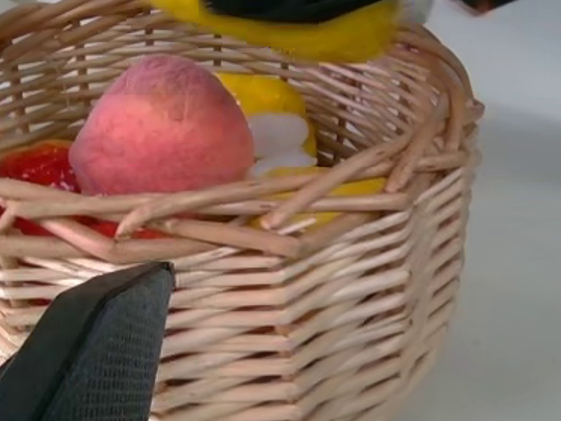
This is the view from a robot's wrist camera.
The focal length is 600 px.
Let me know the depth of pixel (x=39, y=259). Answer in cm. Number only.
13.6

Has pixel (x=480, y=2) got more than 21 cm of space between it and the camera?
Nope

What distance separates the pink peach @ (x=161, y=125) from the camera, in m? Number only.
0.205

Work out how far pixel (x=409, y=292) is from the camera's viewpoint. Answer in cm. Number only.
16.8

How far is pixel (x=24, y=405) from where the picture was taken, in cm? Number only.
6.3

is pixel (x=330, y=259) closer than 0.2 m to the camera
Yep

